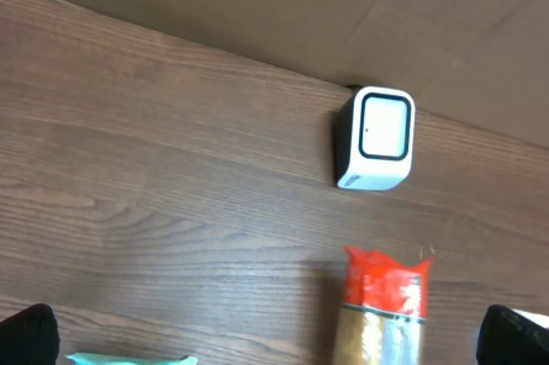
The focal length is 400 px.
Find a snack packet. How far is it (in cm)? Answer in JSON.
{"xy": [385, 300], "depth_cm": 42.5}
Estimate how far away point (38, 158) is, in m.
0.473
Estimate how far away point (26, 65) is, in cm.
50.2
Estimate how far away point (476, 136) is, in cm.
66.3
